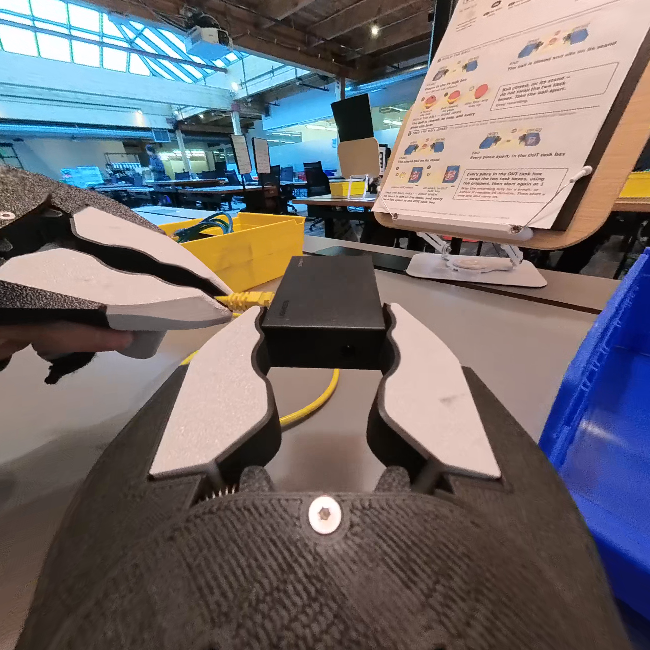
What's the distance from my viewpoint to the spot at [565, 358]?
0.28 m

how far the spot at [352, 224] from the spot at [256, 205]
1.36 m

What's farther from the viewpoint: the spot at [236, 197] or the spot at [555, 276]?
The spot at [236, 197]

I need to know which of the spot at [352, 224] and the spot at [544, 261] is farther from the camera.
The spot at [352, 224]

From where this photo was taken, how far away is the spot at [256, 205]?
3.54 m

